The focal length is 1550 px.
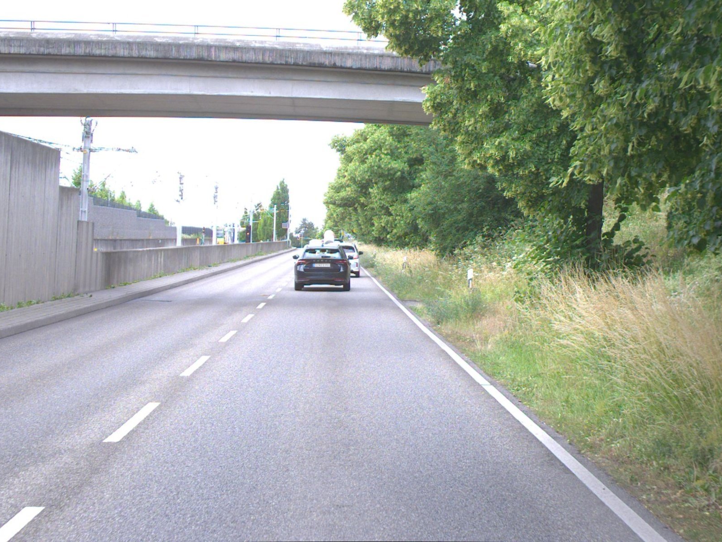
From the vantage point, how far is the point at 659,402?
11.9 metres

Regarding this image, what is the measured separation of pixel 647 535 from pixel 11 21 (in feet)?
106

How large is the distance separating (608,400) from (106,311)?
67.3 ft

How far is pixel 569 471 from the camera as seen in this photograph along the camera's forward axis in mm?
10611

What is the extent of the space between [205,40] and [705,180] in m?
27.2

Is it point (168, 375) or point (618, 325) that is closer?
point (618, 325)

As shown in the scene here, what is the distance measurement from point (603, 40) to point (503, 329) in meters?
14.9

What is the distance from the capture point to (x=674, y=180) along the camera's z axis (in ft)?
38.1

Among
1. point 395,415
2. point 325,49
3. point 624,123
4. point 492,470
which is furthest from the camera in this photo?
point 325,49

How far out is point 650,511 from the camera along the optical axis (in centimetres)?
916

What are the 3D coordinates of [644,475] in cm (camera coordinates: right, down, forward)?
(188, 134, 1024)

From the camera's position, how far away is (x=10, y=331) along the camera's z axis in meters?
23.8

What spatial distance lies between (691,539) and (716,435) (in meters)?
2.44

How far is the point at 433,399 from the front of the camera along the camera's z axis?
1550cm

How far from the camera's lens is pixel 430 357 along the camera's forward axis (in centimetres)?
2132

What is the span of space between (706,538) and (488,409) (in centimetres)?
642

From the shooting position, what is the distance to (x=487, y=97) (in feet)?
77.3

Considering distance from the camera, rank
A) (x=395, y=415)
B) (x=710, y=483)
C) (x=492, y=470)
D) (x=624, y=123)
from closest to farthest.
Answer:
(x=710, y=483) < (x=492, y=470) < (x=624, y=123) < (x=395, y=415)

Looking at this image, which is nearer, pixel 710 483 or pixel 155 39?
pixel 710 483

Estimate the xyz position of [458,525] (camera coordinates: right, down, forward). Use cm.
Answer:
(54, 140, 859)

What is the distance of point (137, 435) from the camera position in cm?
1249

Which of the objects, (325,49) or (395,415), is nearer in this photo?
(395,415)

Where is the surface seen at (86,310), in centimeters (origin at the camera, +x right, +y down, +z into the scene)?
(-548, 79, 3097)
